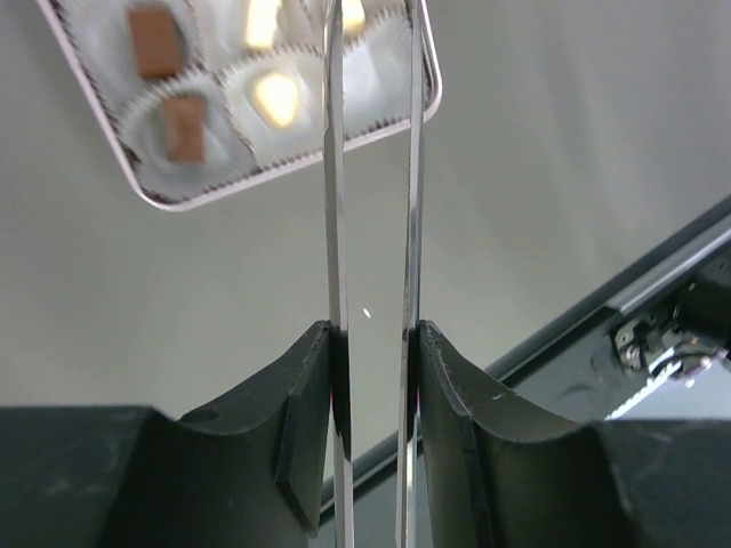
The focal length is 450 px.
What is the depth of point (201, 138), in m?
0.257
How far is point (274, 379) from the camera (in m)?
0.095
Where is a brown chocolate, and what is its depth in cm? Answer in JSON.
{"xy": [158, 57], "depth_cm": 23.3}
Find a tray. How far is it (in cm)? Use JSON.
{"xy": [265, 177], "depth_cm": 24.7}
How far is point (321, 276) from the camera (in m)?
0.331
